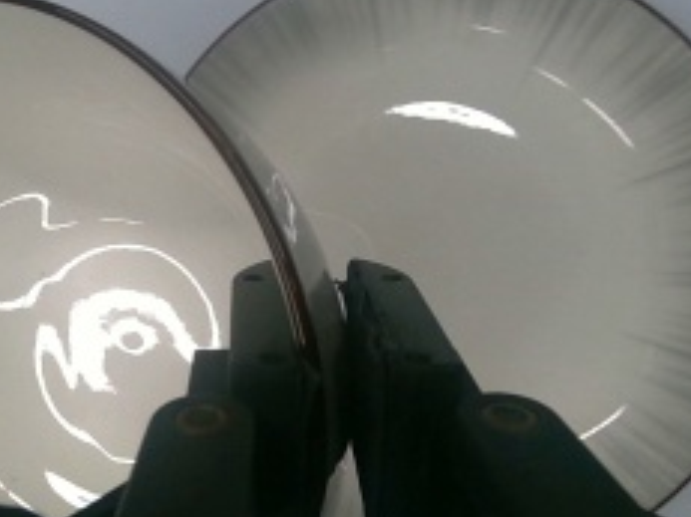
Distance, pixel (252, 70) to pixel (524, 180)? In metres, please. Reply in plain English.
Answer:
Going straight from pixel (252, 70) to pixel (524, 180) covers 0.093 meters.
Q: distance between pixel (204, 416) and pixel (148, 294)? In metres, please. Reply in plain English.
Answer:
In the real scene, pixel (204, 416) and pixel (148, 294) are separated by 0.101 meters, point to point.
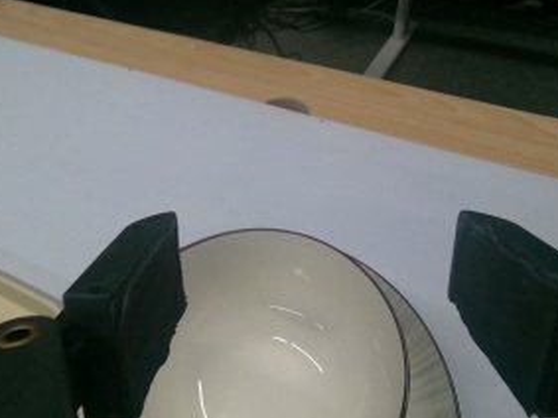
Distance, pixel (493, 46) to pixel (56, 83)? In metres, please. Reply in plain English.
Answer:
Going straight from pixel (493, 46) to pixel (56, 83) covers 1.683 meters.
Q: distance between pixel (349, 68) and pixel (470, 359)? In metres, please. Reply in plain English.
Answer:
In the real scene, pixel (349, 68) and pixel (470, 359) are separated by 1.492 meters, point to point.
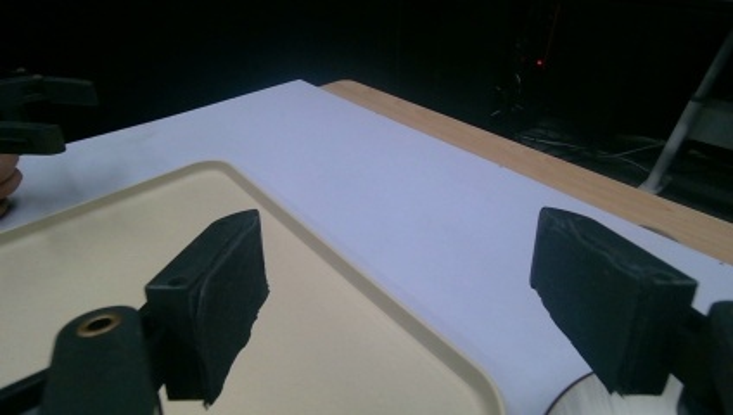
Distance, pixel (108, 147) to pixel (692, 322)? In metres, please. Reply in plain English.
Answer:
Going straight from pixel (108, 147) to pixel (692, 322) covers 0.556 meters.
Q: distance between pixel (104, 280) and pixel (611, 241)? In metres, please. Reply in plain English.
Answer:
In the real scene, pixel (104, 280) and pixel (611, 241) are separated by 0.332 meters, point to point.
